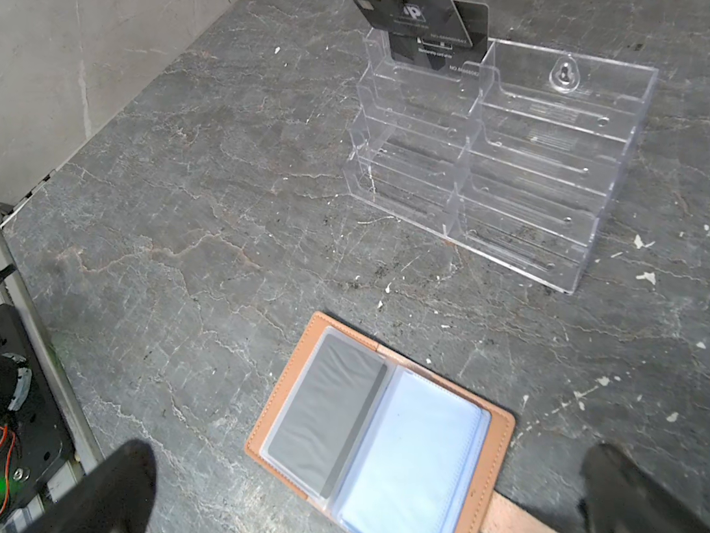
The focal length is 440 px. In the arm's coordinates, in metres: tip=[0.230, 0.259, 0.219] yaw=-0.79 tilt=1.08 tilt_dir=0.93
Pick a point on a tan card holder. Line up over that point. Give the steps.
Tan card holder: pixel (494, 516)
Where the gripper would land: (464, 498)
Offset right in the image ≈ 0.016 m
Offset up in the image ≈ -0.008 m
Image right, in the arm's axes = (cos(yaw), sin(yaw)) = (cos(-0.79), sin(-0.79)) = (0.704, -0.710)
Image up, in the arm's axes = (-sin(yaw), cos(yaw)) = (0.710, 0.704)
Move = offset right * image right + offset up * image up = 0.016 * (0.704, -0.710) + (-0.008) * (0.710, 0.704) = (0.006, -0.017) m
Target = tip + move = (0.230, 0.259) + (0.006, -0.017) = (0.236, 0.242) m
Length of the move = sqrt(0.006^2 + (-0.017)^2) = 0.018 m
Already lined up (within 0.02 m)? 0.018 < 0.02, so yes
